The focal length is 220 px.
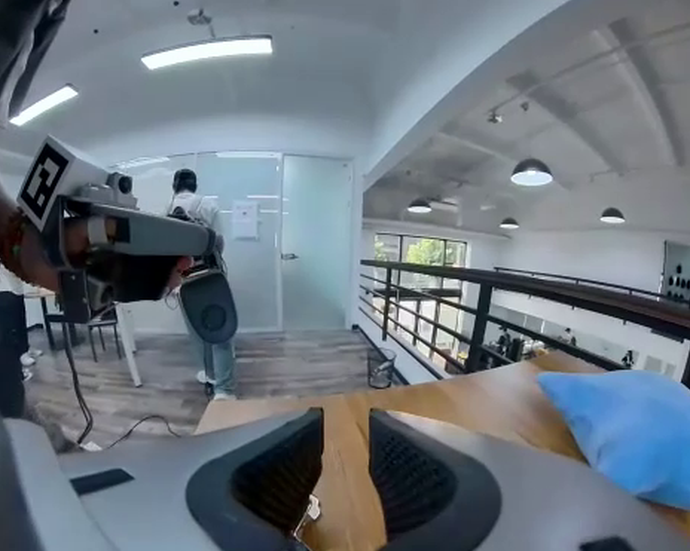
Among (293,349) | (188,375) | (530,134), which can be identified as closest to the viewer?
(188,375)

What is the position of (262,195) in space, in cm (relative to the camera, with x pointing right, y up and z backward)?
(-105.4, 104.7, -275.8)

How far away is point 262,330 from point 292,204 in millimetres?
1725

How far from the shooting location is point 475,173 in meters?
5.253

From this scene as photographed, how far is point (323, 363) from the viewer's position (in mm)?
2157

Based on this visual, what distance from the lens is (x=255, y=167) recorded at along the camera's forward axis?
2.709 metres

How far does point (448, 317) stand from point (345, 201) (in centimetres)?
570.1

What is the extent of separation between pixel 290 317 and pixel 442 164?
4.872m

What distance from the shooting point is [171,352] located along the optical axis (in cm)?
204.6

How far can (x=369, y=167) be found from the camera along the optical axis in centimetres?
282.3

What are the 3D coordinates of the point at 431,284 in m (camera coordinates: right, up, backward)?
(2.843, -0.259, -7.063)

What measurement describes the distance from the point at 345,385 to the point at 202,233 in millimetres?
1885

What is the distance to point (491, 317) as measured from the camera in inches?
40.91

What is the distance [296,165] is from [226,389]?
2704 mm

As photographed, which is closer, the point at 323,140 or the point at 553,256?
the point at 323,140

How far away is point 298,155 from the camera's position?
2.806m

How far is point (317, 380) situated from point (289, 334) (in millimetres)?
1146

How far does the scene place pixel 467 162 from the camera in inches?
184.57

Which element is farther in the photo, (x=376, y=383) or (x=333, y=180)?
(x=333, y=180)

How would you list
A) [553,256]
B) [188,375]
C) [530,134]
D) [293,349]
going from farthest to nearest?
[553,256] > [530,134] > [293,349] > [188,375]

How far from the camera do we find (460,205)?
5.456 meters

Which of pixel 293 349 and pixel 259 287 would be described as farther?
pixel 259 287

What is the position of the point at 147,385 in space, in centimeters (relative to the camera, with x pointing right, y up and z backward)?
(-169.4, -88.9, -140.7)
